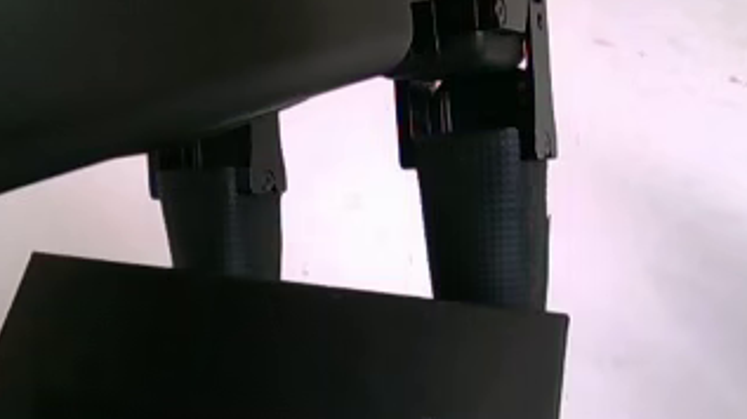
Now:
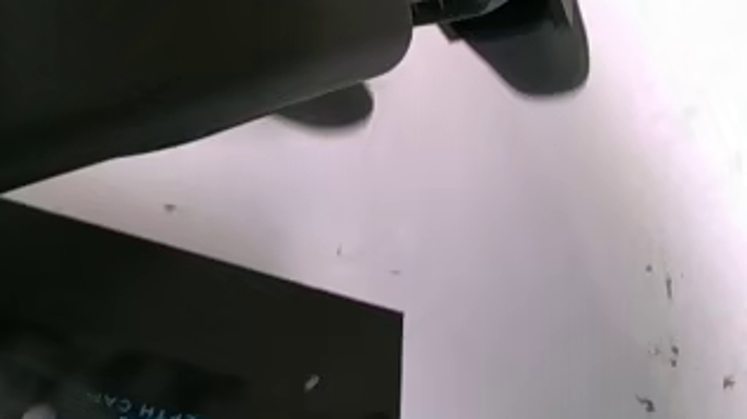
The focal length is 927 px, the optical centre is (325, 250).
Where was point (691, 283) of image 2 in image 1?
out of view
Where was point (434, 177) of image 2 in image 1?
out of view
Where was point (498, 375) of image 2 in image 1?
out of view
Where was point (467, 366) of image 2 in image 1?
out of view
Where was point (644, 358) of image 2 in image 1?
out of view
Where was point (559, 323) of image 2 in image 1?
out of view
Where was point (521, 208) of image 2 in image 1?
out of view
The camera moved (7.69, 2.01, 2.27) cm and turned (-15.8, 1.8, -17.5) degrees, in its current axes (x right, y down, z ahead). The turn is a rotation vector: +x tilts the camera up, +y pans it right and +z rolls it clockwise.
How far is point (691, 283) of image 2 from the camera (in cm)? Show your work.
Same point in image 1: out of view, so can't triangulate
Depth ≈ 24.9 cm
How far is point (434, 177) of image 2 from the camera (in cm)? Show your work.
Same point in image 1: out of view, so can't triangulate
Depth ≈ 23.9 cm
